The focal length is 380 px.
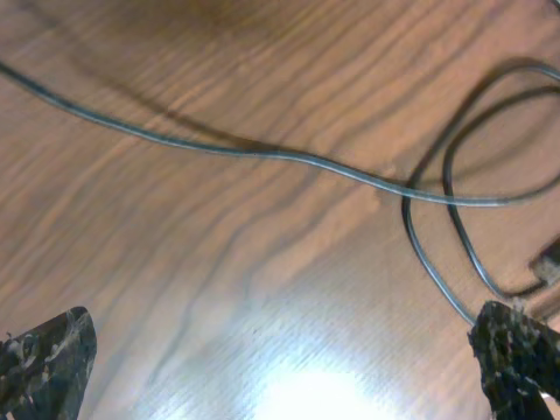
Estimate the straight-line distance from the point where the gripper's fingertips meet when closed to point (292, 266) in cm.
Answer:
13.9

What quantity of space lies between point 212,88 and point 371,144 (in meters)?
0.10

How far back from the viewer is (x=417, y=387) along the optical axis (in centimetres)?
25.7

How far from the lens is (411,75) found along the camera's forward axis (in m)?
0.24

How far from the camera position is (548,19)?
249mm

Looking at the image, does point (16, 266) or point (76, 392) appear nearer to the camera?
point (76, 392)

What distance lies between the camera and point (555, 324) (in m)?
0.27

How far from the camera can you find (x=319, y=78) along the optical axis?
0.23m

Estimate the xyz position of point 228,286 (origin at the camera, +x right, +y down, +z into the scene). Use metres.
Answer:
(-0.031, 0.046, 0.227)

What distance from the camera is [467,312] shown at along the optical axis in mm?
258

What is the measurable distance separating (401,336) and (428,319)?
2.2cm

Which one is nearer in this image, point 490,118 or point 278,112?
point 278,112

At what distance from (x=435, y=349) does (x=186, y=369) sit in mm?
165

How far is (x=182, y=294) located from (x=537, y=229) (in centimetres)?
24.2

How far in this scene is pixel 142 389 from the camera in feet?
0.73

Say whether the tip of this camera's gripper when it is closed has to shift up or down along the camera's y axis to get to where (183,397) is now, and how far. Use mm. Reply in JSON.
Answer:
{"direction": "down", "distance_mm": 79}

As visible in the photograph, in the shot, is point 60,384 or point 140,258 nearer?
point 60,384

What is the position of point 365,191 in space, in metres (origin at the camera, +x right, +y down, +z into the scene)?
(0.054, -0.011, 0.237)

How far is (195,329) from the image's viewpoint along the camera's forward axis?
22.6 centimetres

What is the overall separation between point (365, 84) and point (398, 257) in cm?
11.1

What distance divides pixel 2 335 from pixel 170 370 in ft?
0.31

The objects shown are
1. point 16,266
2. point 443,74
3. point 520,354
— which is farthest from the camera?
point 443,74

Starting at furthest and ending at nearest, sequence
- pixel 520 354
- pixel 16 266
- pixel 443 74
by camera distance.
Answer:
pixel 443 74 > pixel 16 266 > pixel 520 354

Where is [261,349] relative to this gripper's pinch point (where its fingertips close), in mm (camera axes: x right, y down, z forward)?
(-10, 52, 139)

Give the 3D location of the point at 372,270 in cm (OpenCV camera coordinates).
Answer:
(5.9, 3.8, 24.3)

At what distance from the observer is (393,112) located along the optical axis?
0.24 meters

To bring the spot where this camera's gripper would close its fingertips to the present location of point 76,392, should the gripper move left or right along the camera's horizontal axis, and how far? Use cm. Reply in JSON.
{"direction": "left", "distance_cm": 4.5}
